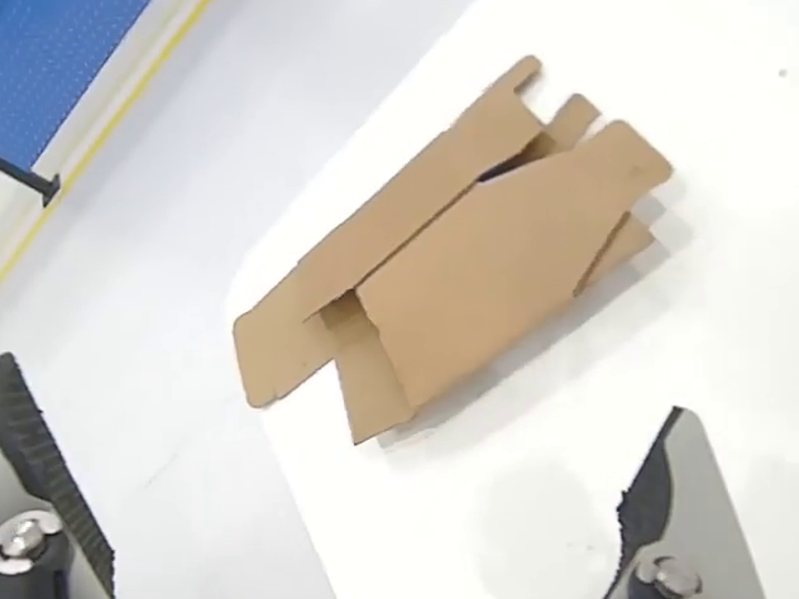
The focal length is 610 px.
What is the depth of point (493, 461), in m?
0.251
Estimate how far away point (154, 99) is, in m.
2.168
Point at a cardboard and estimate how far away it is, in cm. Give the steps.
Location: (507, 215)
Opposite edges: (339, 375), (616, 122)
Size in pixels = √((616 - 339)² + (375 - 122)²) = 375 px
Physical size ≈ 16.9 cm
Distance = focal length · physical size / size in pixels = 610 · 16.9 / 375 = 27.5 cm
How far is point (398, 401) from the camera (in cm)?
28.2
